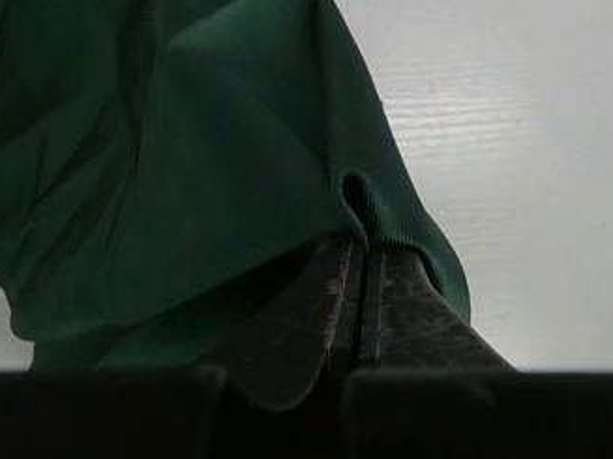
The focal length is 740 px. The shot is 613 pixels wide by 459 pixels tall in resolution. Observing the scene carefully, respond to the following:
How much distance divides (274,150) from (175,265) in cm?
5.5

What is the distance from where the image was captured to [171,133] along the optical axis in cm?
25.9

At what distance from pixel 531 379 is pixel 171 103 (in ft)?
0.79

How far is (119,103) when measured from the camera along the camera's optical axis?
0.969 ft

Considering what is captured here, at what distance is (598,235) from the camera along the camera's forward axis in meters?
0.42

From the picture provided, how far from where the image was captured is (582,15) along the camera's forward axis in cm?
40.4

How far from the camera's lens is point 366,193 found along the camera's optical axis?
0.15m

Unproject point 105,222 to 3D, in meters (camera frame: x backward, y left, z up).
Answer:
(-0.291, 0.075, 0.004)

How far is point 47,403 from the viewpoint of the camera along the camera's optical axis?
0.117 feet

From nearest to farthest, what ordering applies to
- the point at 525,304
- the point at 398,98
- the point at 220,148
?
the point at 220,148 < the point at 398,98 < the point at 525,304

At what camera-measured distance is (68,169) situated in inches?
12.00

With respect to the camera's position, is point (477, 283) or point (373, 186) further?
point (477, 283)

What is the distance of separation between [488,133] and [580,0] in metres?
0.10

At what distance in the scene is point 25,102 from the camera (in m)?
0.31

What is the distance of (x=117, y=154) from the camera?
0.968 feet

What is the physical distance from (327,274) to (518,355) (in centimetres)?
33.2

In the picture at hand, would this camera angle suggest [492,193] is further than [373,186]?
Yes

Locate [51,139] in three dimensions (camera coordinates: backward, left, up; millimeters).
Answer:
(-305, 101, 37)

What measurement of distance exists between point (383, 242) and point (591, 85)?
334mm

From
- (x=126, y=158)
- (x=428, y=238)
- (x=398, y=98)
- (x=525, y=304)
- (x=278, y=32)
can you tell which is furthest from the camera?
(x=525, y=304)

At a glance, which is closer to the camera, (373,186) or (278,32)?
(373,186)

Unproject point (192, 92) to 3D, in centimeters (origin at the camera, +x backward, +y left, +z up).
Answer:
(-25.4, 3.8, 4.7)

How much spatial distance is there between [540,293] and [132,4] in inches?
10.61
